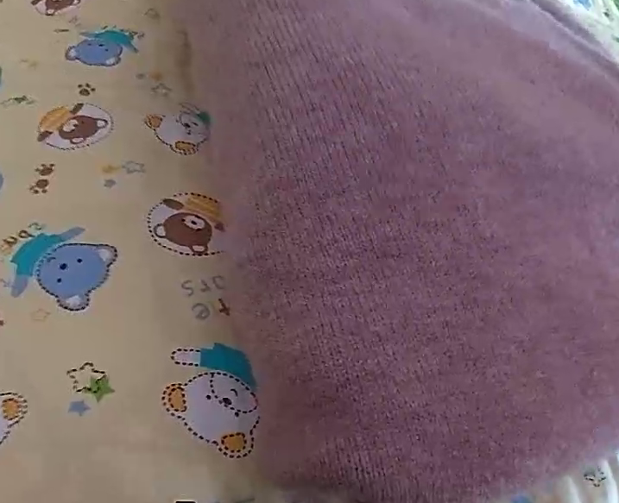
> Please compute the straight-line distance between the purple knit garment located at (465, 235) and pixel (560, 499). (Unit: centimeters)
10.0 centimetres.
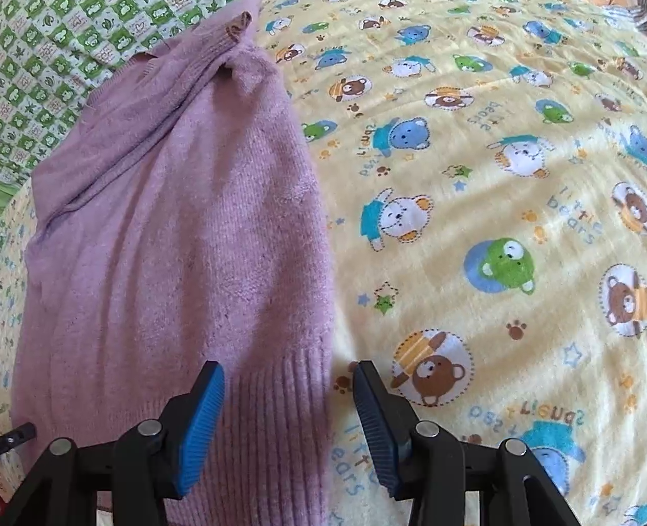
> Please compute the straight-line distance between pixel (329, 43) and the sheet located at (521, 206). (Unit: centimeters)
23.4 centimetres.
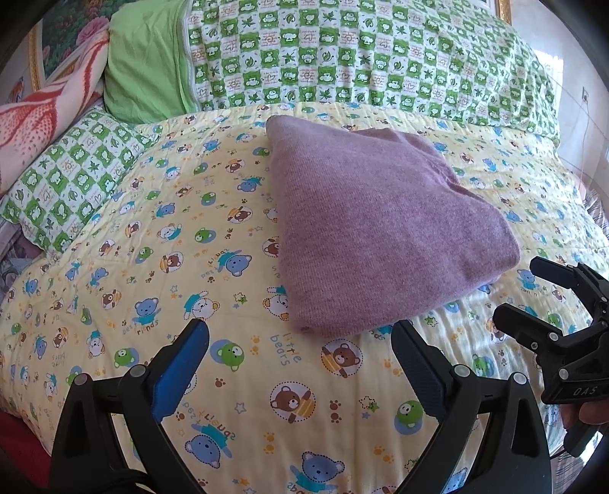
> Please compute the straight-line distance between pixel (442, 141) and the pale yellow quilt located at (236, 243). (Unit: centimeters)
45.6 centimetres.
